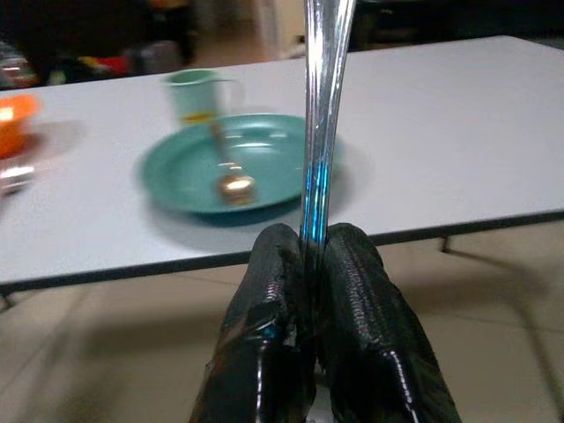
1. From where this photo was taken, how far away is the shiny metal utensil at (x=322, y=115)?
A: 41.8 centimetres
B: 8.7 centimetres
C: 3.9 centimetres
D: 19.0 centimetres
B: 8.7 centimetres
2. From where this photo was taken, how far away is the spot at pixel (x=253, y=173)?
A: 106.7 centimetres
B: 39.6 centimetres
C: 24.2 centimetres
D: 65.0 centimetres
B: 39.6 centimetres
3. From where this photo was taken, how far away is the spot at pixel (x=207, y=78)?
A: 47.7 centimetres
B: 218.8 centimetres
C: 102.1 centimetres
A: 47.7 centimetres
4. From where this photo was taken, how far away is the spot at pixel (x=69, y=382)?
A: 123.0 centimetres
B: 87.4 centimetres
B: 87.4 centimetres
